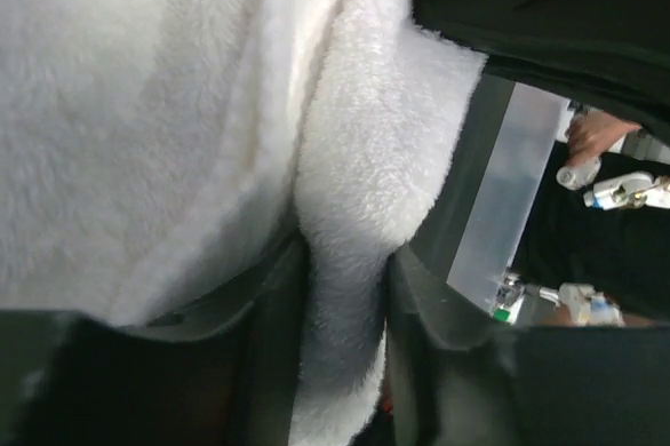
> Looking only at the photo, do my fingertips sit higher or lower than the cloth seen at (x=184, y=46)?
lower
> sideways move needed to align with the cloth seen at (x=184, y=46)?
left 39 mm
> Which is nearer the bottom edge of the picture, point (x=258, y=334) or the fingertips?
point (x=258, y=334)
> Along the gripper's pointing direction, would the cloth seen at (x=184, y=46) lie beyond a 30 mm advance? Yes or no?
no
